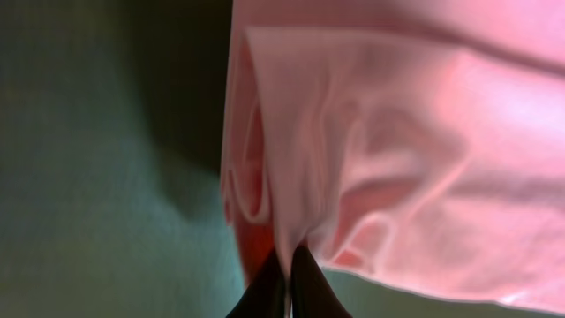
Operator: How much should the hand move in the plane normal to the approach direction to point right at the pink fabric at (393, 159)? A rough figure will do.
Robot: Right: 4 centimeters, then up: 3 centimeters
